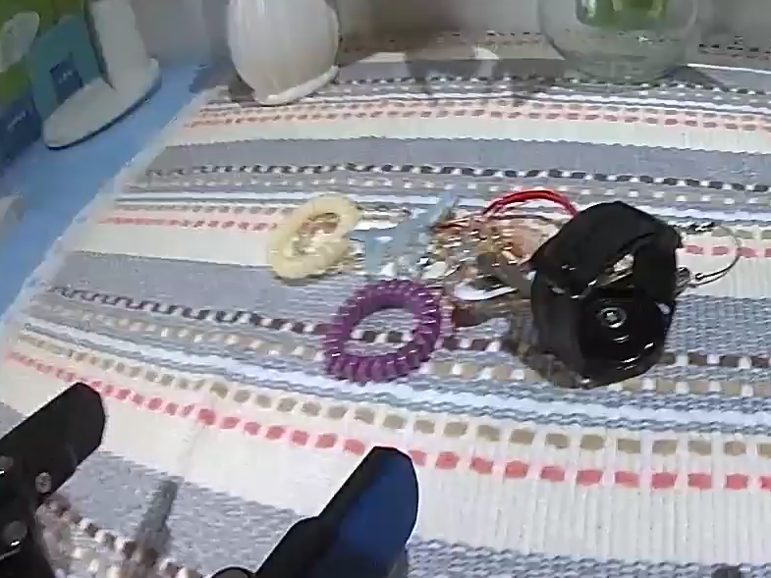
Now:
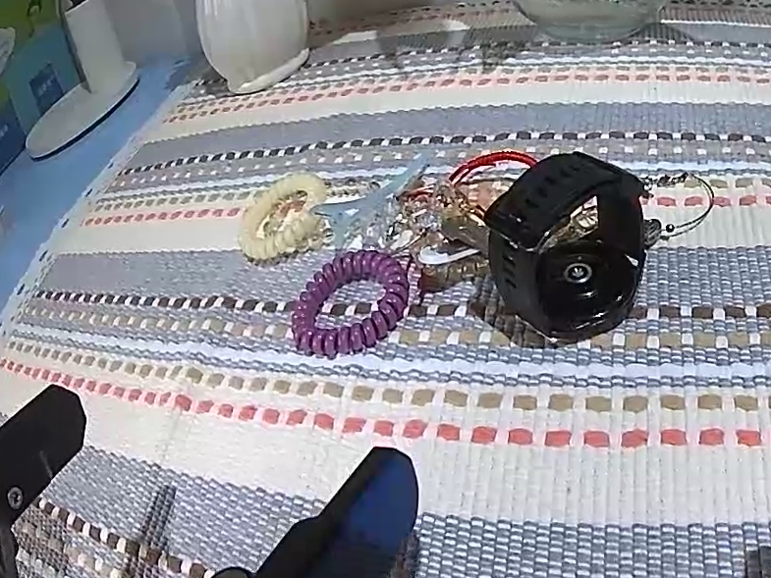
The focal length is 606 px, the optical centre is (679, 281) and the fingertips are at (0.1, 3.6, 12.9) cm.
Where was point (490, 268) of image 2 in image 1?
[528, 308]
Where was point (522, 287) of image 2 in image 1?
[560, 329]
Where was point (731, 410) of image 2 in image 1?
[754, 457]
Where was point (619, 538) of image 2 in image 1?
[646, 575]
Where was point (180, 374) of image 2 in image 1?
[204, 387]
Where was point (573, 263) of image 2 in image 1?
[606, 307]
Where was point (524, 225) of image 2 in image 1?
[571, 272]
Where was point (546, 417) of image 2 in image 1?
[578, 456]
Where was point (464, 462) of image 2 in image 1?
[496, 496]
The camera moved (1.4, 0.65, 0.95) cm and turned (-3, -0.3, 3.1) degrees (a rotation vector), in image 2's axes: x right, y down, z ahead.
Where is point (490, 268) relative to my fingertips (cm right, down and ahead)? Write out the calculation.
In image 1: (528, 308)
Lens distortion: too large to triangulate
Estimated depth ≈ 20.3 cm
Right of the camera ≈ -6.6 cm
Down from the camera ≈ -0.5 cm
From the fingertips = (right, down, depth) − fingertips = (-6.6, -0.5, 20.3) − (0.1, 3.6, 12.9) = (-6.7, -4.1, 7.4) cm
Between the fingers? no
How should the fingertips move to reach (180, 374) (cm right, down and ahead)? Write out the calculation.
In image 1: (204, 387)
Lens distortion: too large to triangulate
Estimated depth ≈ 19.8 cm
Right of the camera ≈ -22.1 cm
Down from the camera ≈ 4.1 cm
From the fingertips = (right, down, depth) − fingertips = (-22.1, 4.1, 19.8) − (0.1, 3.6, 12.9) = (-22.2, 0.5, 6.9) cm
Between the fingers? no
